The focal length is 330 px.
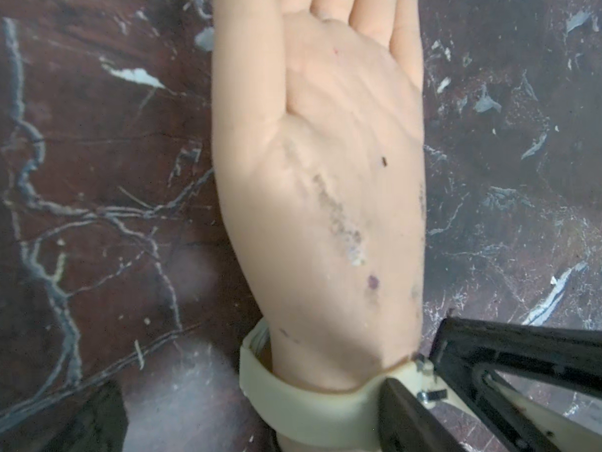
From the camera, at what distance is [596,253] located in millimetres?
318

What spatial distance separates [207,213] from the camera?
108 mm

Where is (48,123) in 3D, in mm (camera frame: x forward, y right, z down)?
(77, -66, -25)

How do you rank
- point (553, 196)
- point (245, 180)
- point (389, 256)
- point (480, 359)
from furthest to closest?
point (553, 196)
point (480, 359)
point (389, 256)
point (245, 180)

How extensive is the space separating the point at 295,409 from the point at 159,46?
10.6 cm

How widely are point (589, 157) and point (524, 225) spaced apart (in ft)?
0.321

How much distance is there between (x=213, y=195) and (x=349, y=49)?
5.9 cm

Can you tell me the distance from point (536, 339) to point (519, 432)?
2.7 centimetres

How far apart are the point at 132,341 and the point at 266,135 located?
0.074m

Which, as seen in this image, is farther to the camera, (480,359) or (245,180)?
(480,359)

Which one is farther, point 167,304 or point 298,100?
point 167,304

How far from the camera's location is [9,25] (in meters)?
0.069

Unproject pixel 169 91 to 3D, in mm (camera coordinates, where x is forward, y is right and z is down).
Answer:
(95, -40, -38)

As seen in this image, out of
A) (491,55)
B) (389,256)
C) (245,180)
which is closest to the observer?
(245,180)

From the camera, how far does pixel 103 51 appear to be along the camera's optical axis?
3.25 inches

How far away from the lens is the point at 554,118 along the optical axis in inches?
9.60

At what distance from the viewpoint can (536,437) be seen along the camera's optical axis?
0.118 metres

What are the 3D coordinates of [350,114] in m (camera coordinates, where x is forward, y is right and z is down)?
(0.094, 0.013, -0.029)

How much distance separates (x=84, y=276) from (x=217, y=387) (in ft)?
0.197

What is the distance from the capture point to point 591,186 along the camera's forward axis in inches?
11.60

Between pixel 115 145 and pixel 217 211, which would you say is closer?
pixel 115 145

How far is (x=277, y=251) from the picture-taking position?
0.080 m

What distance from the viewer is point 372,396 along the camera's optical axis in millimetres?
98
